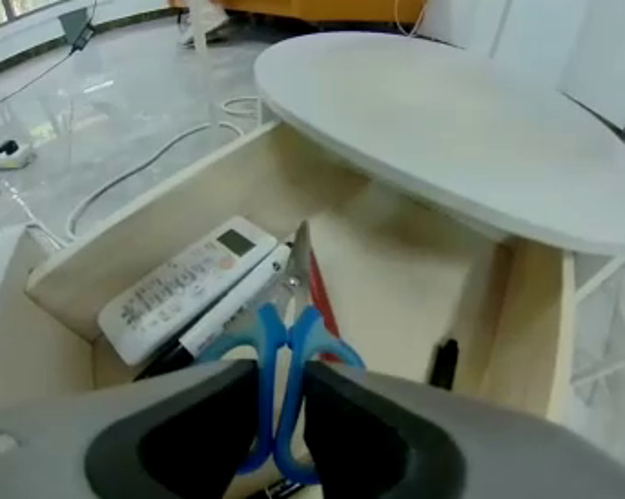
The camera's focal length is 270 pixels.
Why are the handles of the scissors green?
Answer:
The scissors' handles are actually blue, not green.
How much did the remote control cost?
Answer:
Can't tell from the photo.
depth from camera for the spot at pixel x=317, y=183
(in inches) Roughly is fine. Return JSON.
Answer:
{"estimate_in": 11}
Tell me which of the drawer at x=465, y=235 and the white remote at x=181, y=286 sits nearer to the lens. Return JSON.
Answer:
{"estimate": "white remote"}
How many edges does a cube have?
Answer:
12 edges.
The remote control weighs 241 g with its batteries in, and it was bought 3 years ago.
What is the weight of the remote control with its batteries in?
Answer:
The remote control weighs 241 g with its batteries in.
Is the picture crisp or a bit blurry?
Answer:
A bit blurry.
